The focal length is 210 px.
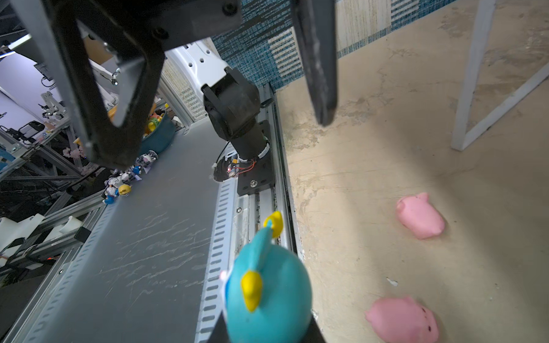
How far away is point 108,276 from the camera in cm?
36.9

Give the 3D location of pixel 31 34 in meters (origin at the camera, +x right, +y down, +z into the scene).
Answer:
(-0.080, -0.042, 0.064)

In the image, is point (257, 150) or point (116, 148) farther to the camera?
point (257, 150)

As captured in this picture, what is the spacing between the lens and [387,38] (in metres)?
0.518

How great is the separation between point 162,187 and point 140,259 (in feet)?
0.578

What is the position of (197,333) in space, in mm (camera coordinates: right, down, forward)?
(-92, 180, 241)

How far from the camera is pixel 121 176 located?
1.860ft

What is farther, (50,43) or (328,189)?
(328,189)

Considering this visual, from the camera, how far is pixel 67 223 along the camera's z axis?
54.2 centimetres

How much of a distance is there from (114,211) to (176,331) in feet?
1.322

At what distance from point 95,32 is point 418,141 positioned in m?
0.343

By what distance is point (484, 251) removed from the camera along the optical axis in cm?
19.0

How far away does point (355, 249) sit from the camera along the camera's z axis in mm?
234

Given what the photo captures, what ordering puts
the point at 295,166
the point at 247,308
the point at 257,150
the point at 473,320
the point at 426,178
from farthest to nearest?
the point at 257,150
the point at 295,166
the point at 426,178
the point at 473,320
the point at 247,308

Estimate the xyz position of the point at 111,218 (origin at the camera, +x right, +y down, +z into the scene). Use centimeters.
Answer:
(-41.2, 11.1, 50.3)

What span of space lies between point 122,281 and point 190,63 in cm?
36.2

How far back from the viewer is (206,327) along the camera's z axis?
0.793 ft

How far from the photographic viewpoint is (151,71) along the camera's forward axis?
0.111 m

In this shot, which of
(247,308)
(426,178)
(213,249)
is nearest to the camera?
(247,308)

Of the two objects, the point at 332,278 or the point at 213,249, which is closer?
the point at 332,278

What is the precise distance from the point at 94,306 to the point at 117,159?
416 millimetres

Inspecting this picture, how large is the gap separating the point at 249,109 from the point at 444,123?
0.916ft

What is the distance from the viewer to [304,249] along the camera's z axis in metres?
0.258
